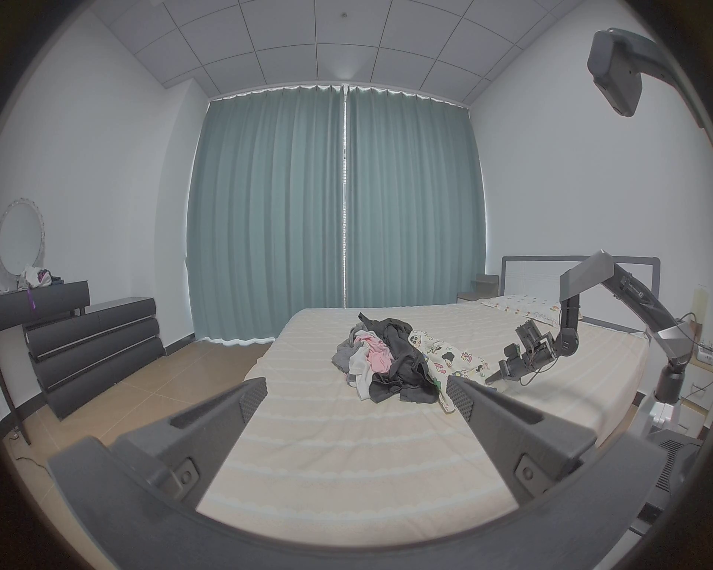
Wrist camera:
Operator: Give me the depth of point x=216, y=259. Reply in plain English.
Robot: The camera is separated from point x=216, y=259 by 1.69 m.
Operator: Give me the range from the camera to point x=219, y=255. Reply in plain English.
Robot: Point x=219, y=255 is at a depth of 1.69 m.
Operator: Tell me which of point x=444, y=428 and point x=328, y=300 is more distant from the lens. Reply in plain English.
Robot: Out of point x=444, y=428 and point x=328, y=300, the one further from the camera is point x=328, y=300.
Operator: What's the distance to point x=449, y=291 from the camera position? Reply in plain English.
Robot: From the viewpoint of this photo, point x=449, y=291 is 1.99 m away.
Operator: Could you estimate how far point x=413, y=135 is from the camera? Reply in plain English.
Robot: The photo places point x=413, y=135 at a depth of 1.75 m.
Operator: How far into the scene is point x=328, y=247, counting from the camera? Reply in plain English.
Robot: The estimated depth of point x=328, y=247 from the camera is 1.79 m.
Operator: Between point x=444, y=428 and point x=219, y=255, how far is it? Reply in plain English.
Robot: The real-world distance between point x=219, y=255 and point x=444, y=428 is approximately 2.16 m.
